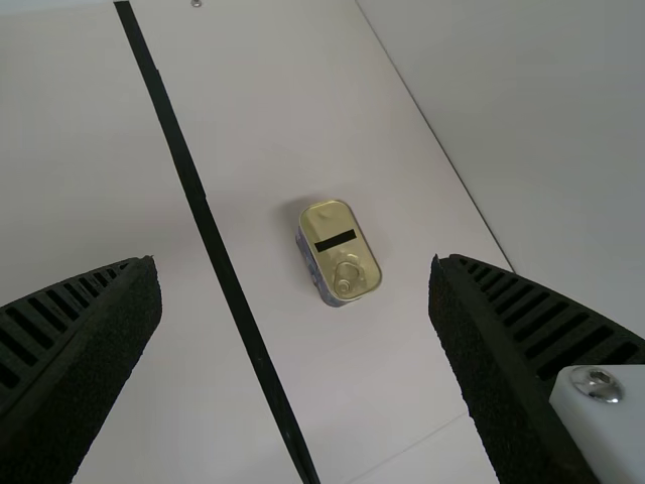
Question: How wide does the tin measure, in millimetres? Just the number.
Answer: 62

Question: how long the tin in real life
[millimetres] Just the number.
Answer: 100

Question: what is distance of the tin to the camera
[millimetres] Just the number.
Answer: 381

